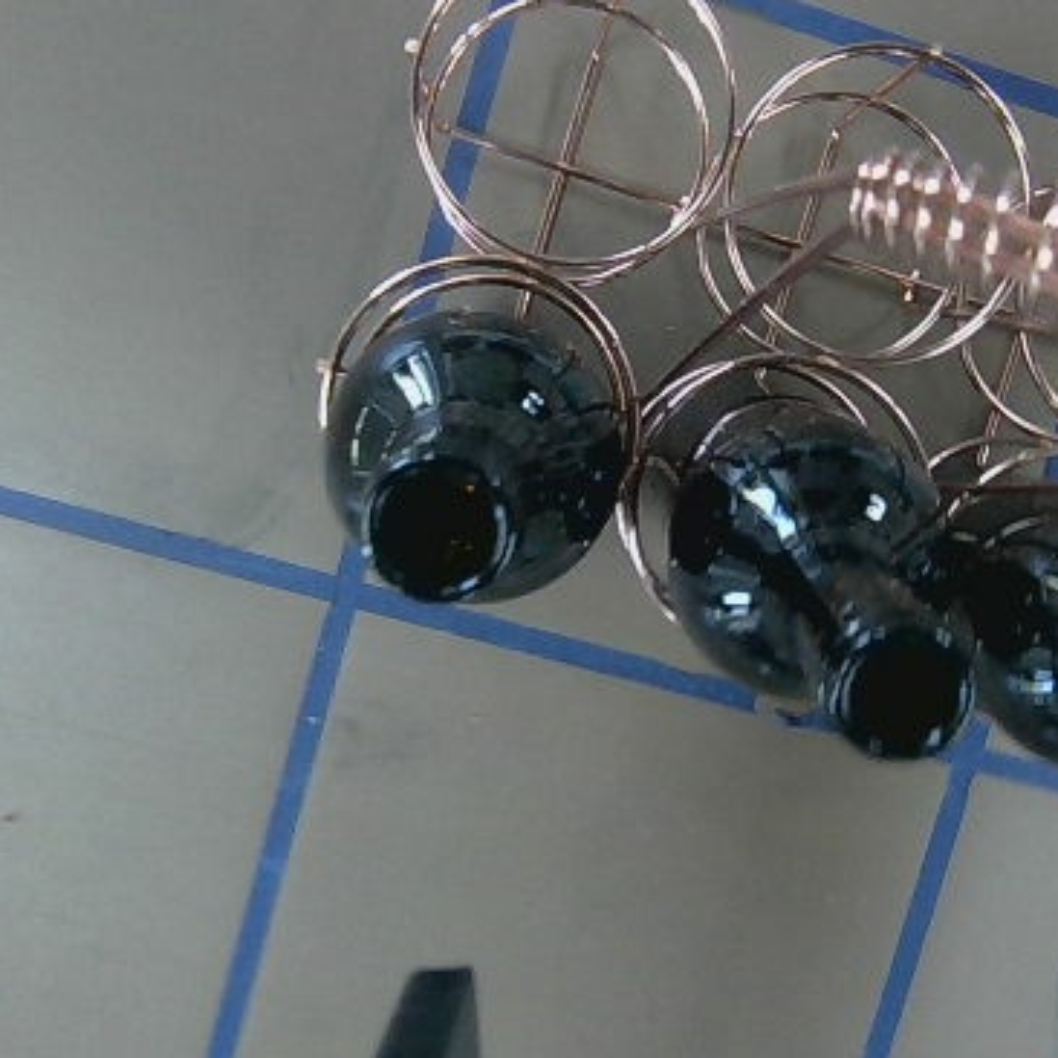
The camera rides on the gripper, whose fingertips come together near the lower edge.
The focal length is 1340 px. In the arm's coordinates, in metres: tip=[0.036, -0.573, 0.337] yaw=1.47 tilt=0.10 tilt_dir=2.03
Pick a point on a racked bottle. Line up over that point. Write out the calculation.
Racked bottle: at (796, 510)
Where the gripper would land: (626, 657)
Gap right in the image ≈ 0.031 m
Gap up in the image ≈ 0.057 m
Image right, in the arm's axes = (cos(yaw), sin(yaw)) = (cos(1.47), sin(1.47)) = (0.101, 0.995)
Image up, in the arm's axes = (-sin(yaw), cos(yaw)) = (-0.995, 0.101)
Move = gap right · image right + gap up · image up = 0.031 · (0.101, 0.995) + 0.057 · (-0.995, 0.101) = (-0.054, 0.037) m
New position = tip + move = (0.036, -0.573) + (-0.054, 0.037) = (-0.018, -0.536) m
Length of the move = √((-0.054)² + 0.037²) = 0.065 m
Lined up before moving (within 0.02 m)? 0.065 ≥ 0.02, so no
